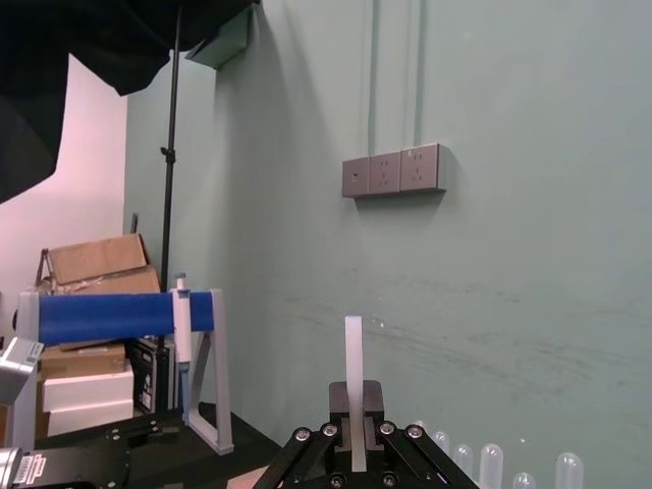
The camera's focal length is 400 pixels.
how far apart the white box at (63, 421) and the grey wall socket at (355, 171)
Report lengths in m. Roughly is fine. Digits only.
1.47
